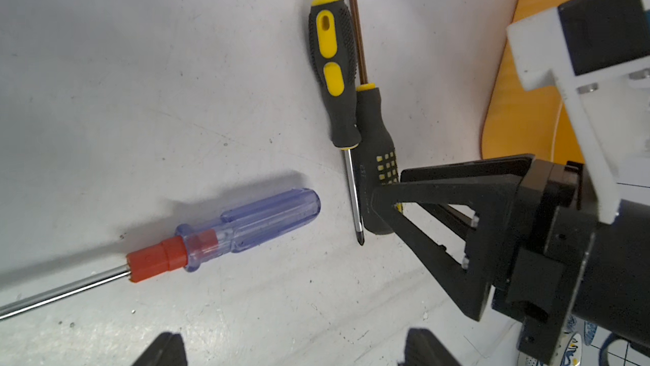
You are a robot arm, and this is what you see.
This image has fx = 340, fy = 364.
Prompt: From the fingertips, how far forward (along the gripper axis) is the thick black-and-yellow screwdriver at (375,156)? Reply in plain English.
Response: Depth-wise, along the approach, the thick black-and-yellow screwdriver at (375,156) lies in front of the fingers by 0.130 m.

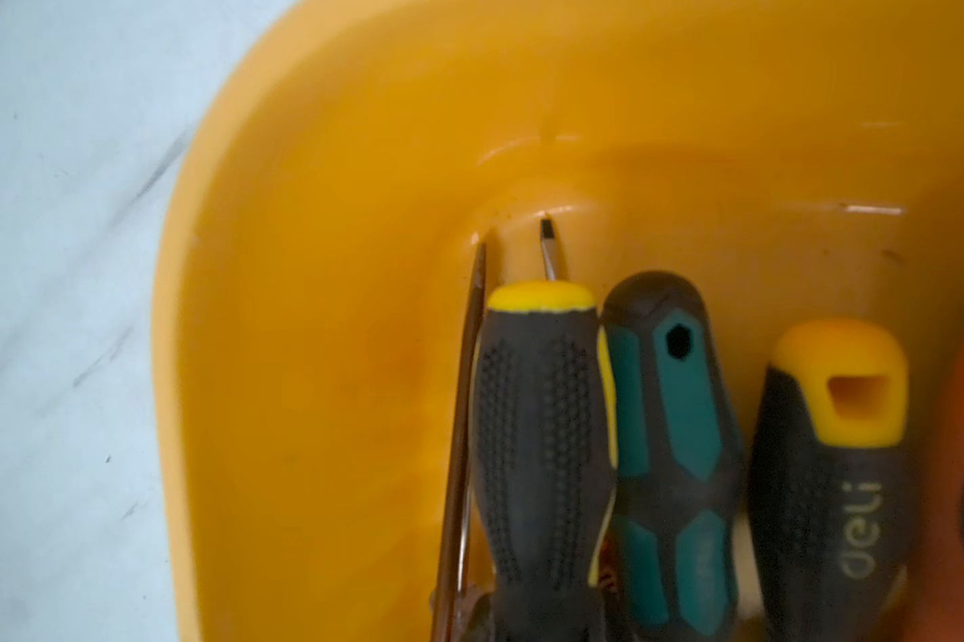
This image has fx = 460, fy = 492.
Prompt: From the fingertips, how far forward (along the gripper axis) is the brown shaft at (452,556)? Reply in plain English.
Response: Depth-wise, along the approach, the brown shaft at (452,556) lies in front of the fingers by 0.024 m.

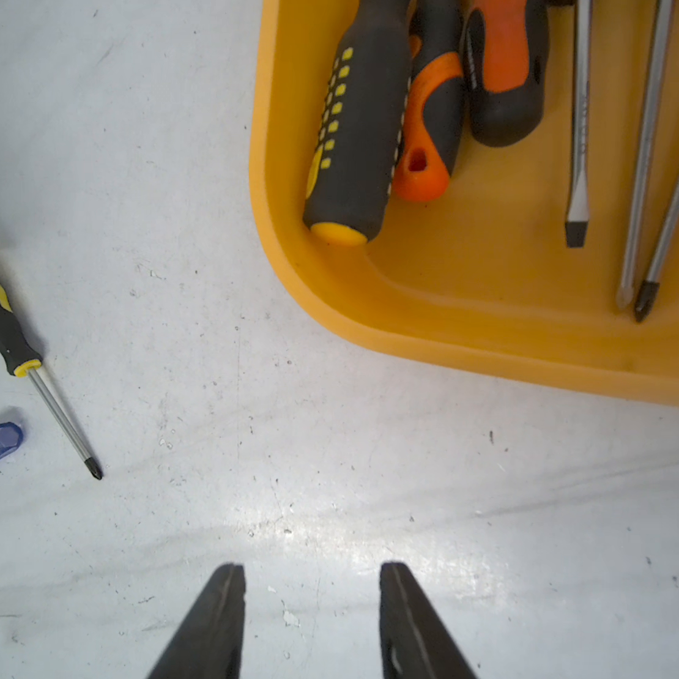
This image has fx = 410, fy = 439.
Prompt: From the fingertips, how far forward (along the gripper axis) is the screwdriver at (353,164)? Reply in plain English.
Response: Depth-wise, along the approach, the screwdriver at (353,164) lies in front of the fingers by 0.076 m.

